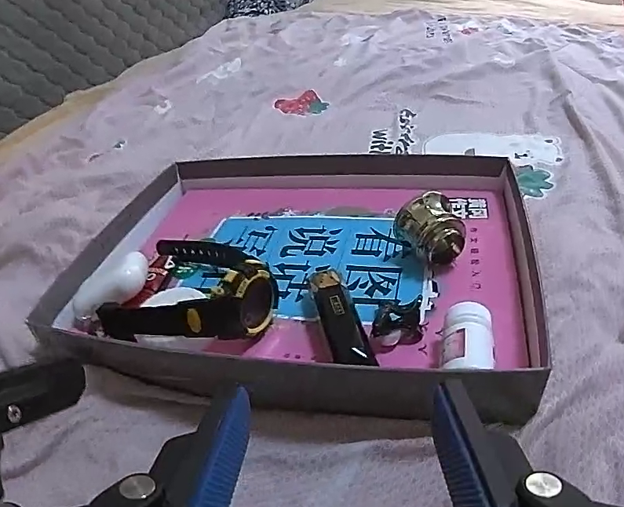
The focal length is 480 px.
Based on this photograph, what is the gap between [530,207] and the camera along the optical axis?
14.38 inches

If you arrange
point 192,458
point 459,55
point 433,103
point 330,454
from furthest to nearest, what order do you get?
point 459,55, point 433,103, point 330,454, point 192,458

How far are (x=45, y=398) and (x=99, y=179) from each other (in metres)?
0.405

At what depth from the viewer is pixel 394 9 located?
3.962 ft

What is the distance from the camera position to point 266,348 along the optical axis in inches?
10.56

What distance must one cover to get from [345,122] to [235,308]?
361 mm

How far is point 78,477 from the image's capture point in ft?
0.710

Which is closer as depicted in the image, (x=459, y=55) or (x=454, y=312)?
(x=454, y=312)

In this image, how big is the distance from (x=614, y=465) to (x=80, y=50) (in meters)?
1.077

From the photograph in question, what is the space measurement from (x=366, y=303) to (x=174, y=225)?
7.65 inches

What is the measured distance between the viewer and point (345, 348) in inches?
9.14

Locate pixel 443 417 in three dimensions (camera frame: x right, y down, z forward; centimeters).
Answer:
(3.1, 3.9, 10.6)

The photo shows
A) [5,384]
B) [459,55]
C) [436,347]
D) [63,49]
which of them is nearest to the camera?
[5,384]

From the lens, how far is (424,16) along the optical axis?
37.89 inches

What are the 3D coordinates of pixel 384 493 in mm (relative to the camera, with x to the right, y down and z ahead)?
(32, 109, 198)

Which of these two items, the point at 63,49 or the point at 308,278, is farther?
the point at 63,49

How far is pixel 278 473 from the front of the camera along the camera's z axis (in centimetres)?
21.5

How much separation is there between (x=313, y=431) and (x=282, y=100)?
50.0 cm

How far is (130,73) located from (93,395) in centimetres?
85.6

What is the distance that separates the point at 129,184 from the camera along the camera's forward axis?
0.477 m

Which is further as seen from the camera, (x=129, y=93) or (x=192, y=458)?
(x=129, y=93)

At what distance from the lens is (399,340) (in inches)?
10.13

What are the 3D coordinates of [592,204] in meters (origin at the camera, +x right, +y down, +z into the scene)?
(0.236, -0.043, 0.357)
